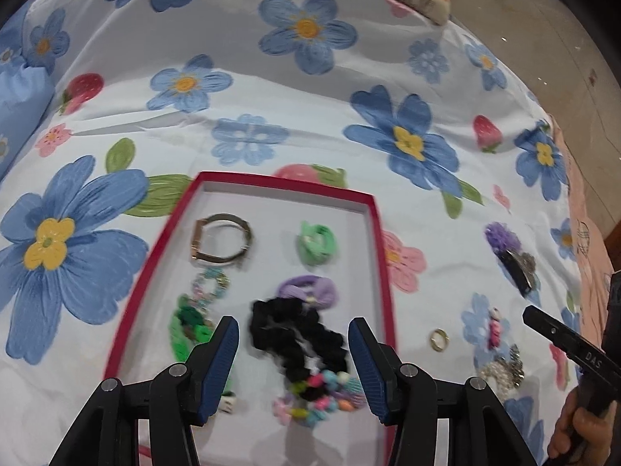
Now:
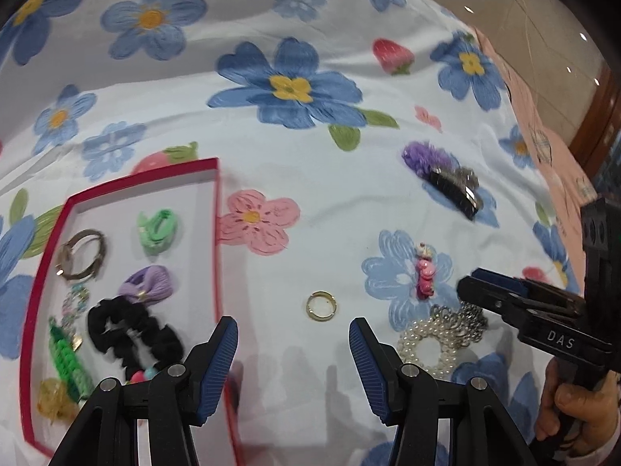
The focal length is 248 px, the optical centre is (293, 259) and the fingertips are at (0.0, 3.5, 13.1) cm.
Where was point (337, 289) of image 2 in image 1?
[447, 330]
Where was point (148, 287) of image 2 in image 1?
[318, 295]
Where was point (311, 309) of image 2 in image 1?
[434, 341]
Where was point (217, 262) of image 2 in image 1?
[386, 291]
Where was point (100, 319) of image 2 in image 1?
[264, 315]
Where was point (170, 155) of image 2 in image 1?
[319, 173]
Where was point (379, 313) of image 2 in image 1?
[468, 354]
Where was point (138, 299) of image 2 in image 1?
[308, 304]
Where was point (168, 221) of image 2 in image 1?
[328, 238]
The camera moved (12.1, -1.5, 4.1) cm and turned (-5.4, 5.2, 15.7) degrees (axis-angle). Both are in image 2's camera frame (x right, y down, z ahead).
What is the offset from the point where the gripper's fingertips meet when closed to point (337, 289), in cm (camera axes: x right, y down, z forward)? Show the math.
Match in image 1: (447, 330)
Lens distortion: too large to triangulate
Estimated depth ≈ 20.0 cm
Right of the camera = (x − centre x) × depth / focal length = (337 − 293) × 20.0 / 248 = 3.5 cm
Down from the camera = (y − centre y) × depth / focal length = (289 − 259) × 20.0 / 248 = 2.4 cm
From the fingertips = (right, down, depth) − fingertips = (3.5, 2.4, 20.0) − (0.0, 3.5, 13.1) = (3.5, -1.1, 6.9) cm
Would the fingertips close on that exact spot? no
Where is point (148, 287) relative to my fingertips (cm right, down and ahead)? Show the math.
Match in image 1: (318, 295)
Lens distortion: too large to triangulate
Estimated depth ≈ 17.0 cm
Right of the camera ≈ -11.4 cm
Down from the camera ≈ 2.2 cm
From the fingertips = (right, down, depth) − fingertips = (-11.4, 2.2, 17.0) − (0.0, 3.5, 13.1) = (-11.4, -1.3, 3.9) cm
Would the fingertips close on that exact spot? no
